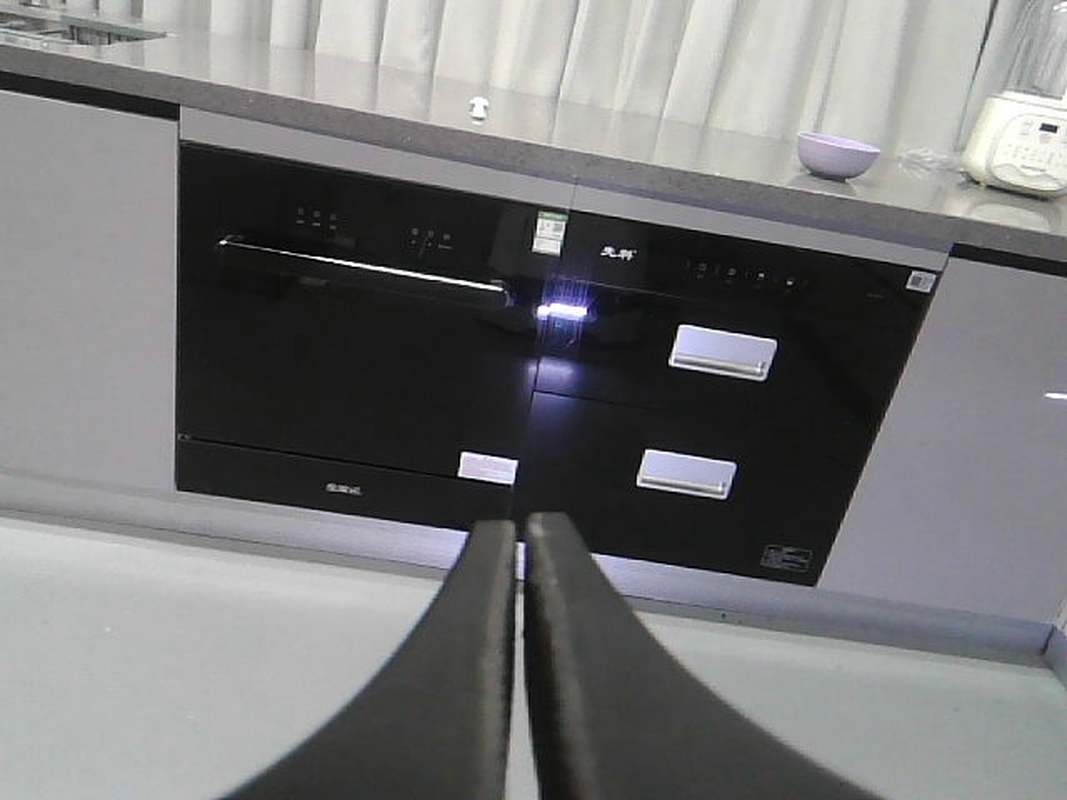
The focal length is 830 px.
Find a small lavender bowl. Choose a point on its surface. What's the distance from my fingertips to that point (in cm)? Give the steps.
Where the fingertips would meet: at (514, 573), depth ≈ 12.0 cm
Small lavender bowl: at (837, 154), depth ≈ 130.4 cm
Forward = object depth − fingertip depth = 130.4 − 12.0 = 118.4 cm
Right of the fingertips ≈ 50.8 cm
Down from the fingertips ≈ -36.2 cm
Distance = √(forward² + right² + down²) = √(118.4² + 50.8² + (-36.2)²) = 133.8 cm
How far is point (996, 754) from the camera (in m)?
1.38
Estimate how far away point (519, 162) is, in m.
1.21
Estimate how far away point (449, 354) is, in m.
1.34
